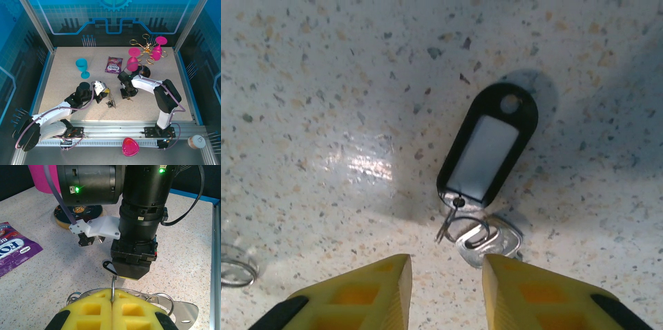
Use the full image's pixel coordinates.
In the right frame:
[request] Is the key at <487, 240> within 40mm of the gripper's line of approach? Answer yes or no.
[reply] Yes.
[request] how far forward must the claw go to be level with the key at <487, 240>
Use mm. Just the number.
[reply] 17
